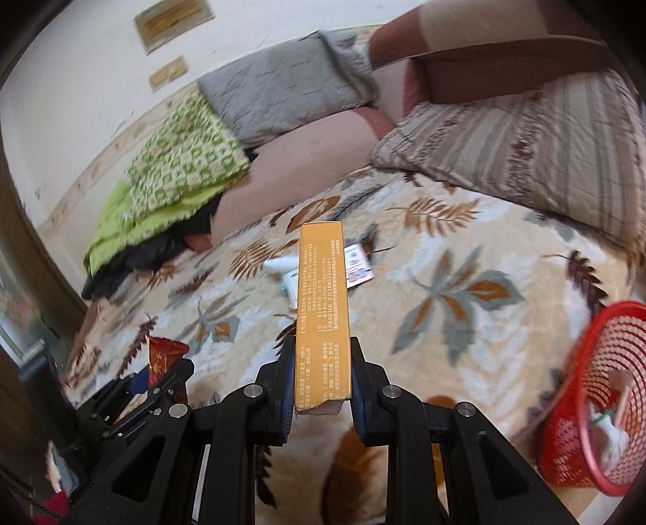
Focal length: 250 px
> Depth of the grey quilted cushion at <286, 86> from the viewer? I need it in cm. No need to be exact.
The depth is 66 cm.
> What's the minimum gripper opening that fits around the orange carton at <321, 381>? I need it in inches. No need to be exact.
1 in
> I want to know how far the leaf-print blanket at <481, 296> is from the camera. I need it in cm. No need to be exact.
It's roughly 23 cm from the lens.
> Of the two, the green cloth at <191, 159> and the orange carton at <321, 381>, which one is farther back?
The green cloth is farther.
